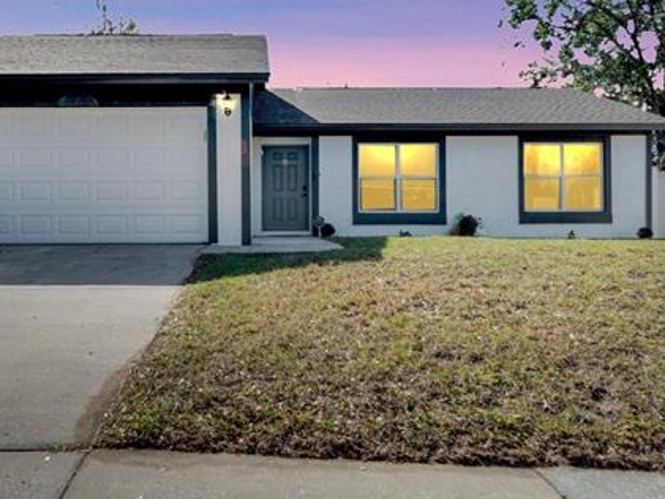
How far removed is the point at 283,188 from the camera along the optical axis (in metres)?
14.4

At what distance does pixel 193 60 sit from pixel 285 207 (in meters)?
4.11

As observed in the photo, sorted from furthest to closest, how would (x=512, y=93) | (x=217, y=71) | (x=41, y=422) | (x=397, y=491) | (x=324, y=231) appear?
(x=512, y=93) → (x=324, y=231) → (x=217, y=71) → (x=41, y=422) → (x=397, y=491)

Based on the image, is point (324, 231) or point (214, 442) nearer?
point (214, 442)

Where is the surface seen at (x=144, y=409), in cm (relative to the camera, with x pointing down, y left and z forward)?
(89, 107, 370)

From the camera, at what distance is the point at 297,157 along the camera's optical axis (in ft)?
47.4

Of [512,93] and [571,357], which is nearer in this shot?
[571,357]

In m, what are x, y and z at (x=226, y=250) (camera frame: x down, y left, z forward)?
(-0.02, 1.69, 10.16)

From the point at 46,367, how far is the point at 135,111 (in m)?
7.25

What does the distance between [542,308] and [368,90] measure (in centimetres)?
1194

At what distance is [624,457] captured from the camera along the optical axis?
11.4 ft

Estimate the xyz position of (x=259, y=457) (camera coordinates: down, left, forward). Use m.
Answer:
(1.01, 0.38, 3.29)

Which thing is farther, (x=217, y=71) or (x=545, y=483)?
(x=217, y=71)

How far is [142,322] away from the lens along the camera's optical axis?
564cm

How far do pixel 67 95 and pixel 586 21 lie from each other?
73.5 ft

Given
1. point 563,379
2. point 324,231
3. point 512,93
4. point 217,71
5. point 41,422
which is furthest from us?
point 512,93

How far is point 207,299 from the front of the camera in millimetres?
6387

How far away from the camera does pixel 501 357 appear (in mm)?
4634

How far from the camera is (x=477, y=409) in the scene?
12.7 feet

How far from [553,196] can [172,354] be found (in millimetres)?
12426

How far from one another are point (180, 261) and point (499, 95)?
10.9m

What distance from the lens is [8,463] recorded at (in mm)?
3060

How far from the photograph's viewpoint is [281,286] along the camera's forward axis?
22.4ft
